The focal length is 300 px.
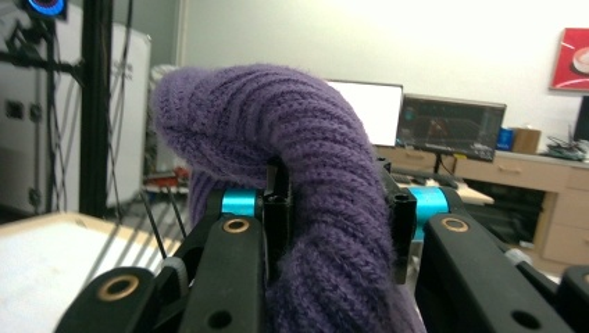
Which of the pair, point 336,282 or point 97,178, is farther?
point 97,178

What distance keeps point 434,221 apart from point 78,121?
1844mm

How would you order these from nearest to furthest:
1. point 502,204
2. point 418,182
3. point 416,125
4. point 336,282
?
point 336,282 → point 418,182 → point 416,125 → point 502,204

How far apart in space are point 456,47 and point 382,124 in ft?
5.494

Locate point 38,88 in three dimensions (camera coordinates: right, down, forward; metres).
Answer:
(-1.519, -0.462, 1.775)

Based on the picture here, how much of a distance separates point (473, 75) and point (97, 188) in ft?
10.065

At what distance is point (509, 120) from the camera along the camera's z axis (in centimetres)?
272.7

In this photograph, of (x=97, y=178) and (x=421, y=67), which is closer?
(x=97, y=178)

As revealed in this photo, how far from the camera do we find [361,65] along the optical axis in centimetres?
309.2

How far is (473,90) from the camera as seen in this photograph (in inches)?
110.32

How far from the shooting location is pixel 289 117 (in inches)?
3.40

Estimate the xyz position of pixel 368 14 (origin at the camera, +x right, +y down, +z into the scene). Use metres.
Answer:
(0.742, -1.515, 3.003)

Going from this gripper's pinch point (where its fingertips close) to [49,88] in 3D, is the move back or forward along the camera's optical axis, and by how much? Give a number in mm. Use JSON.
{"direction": "forward", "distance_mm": 1043}

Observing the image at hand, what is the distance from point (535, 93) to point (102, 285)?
3.436 metres

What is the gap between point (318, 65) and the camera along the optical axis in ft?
10.585

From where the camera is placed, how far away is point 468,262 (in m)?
0.060

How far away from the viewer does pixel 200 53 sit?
3608 mm

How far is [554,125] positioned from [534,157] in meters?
0.718

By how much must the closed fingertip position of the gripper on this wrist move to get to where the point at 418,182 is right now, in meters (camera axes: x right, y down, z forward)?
(0.644, 0.081, 1.472)

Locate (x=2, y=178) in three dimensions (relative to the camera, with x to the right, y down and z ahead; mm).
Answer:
(-1891, 81, 1940)

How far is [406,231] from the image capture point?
0.264ft

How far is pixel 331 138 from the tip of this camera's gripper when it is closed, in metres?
0.034

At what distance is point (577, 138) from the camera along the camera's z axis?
7.892ft

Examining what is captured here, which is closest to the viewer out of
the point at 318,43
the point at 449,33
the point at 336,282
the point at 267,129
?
the point at 336,282

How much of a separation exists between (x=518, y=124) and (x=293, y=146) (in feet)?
10.926

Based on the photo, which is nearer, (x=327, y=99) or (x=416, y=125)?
(x=327, y=99)

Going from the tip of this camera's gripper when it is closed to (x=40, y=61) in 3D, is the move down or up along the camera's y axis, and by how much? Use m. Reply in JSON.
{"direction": "up", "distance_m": 0.389}
